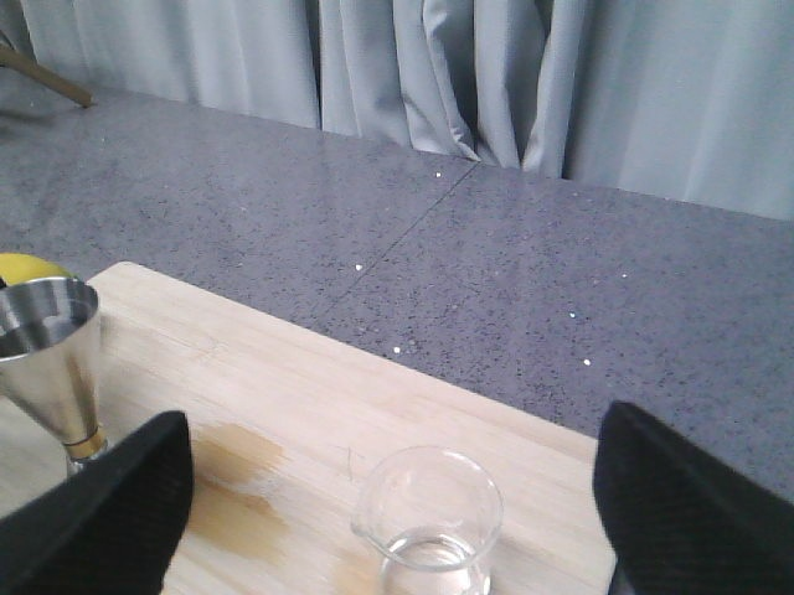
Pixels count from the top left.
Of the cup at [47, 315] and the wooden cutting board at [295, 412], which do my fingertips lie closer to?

the cup

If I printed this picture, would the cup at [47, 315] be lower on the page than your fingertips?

no

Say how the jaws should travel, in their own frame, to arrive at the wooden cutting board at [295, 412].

left: 2.2 inches; down: 4.3 inches; forward: 7.3 inches

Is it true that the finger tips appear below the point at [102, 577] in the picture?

no

